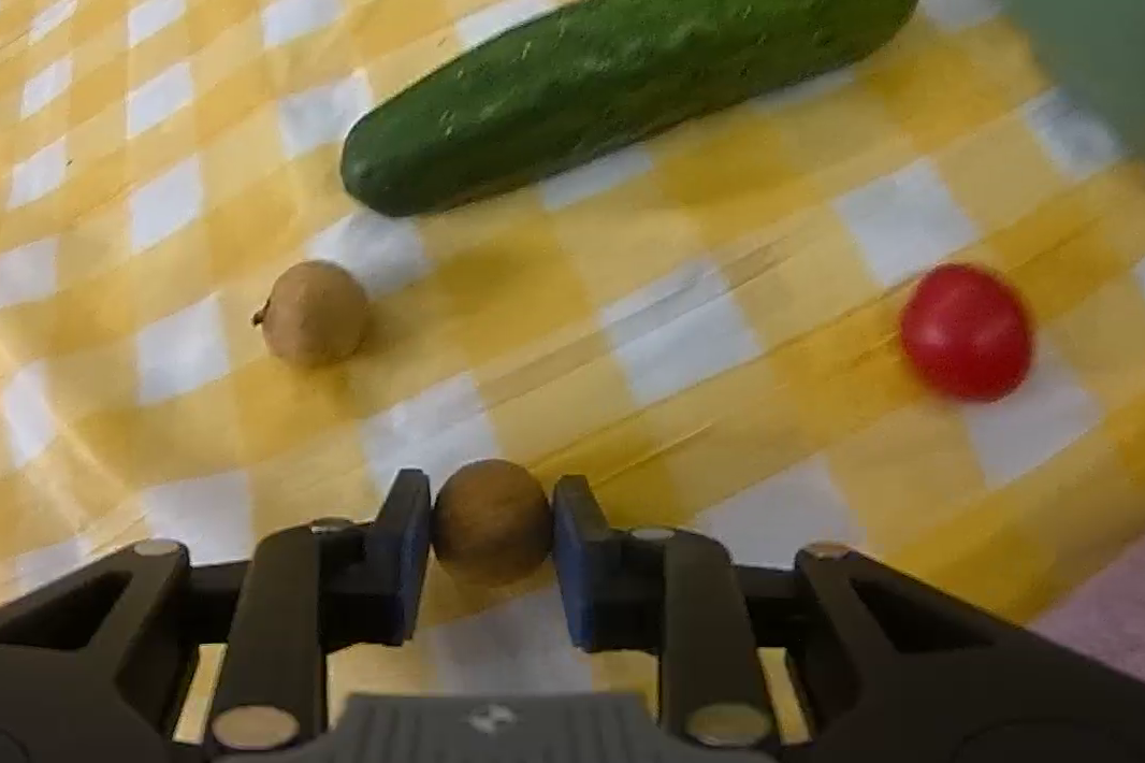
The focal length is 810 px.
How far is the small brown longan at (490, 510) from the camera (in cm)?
13.7
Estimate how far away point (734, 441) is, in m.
0.16
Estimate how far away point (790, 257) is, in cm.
17.7
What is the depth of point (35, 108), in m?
0.30
